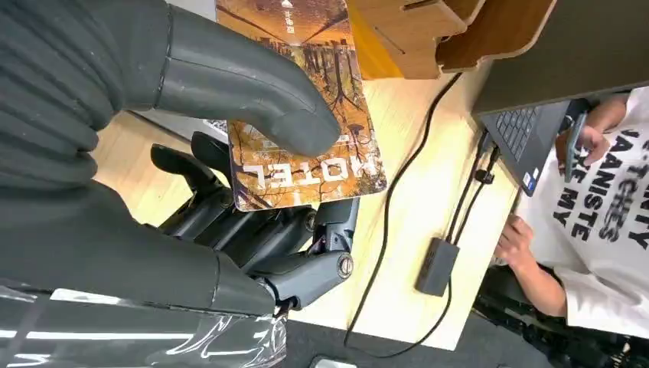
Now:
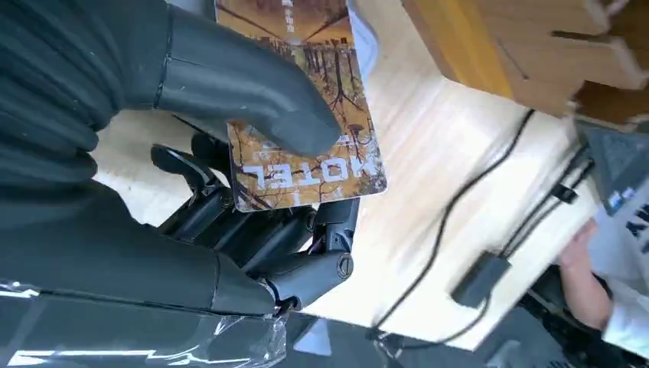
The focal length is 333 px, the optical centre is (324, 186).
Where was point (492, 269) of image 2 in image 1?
[444, 254]
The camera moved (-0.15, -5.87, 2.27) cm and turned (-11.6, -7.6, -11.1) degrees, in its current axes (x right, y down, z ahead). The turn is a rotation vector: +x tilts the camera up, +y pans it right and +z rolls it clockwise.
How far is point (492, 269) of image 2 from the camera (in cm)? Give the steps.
In image 1: (444, 254)
Lens distortion: small
Corrected for the turn = (444, 254) rotated by (11.6, 7.6, 11.1) degrees = (483, 214)
Parallax in y = 214 - 269 = -55 px
Pixels from centre = 214 - 186 = 28 px
Depth = (focal length · move down - pixels from centre · move ahead) / parallax = (333 · (-5.87) - 28 · 2.27) / (-55) = (-1954.71 - 63.56) / (-55) = -2018.27 / (-55) = 36.7 cm
